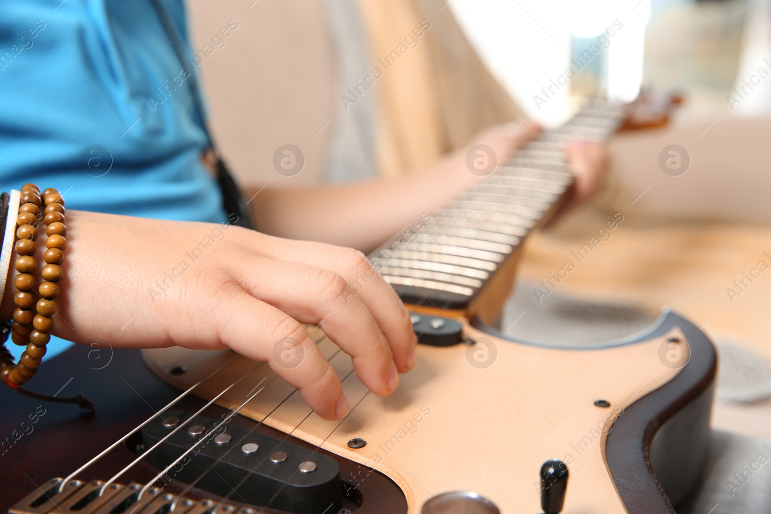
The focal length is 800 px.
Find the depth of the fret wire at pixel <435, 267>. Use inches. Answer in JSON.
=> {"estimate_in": 16.9}
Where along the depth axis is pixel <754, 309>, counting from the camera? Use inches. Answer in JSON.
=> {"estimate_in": 20.7}
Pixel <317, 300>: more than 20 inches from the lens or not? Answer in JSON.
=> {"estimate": false}
